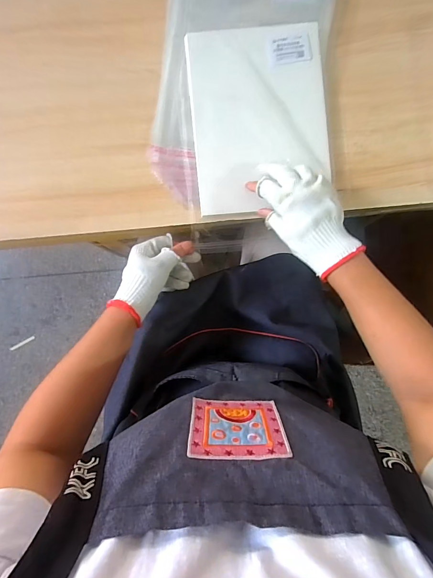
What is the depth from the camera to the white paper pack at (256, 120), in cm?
46.2
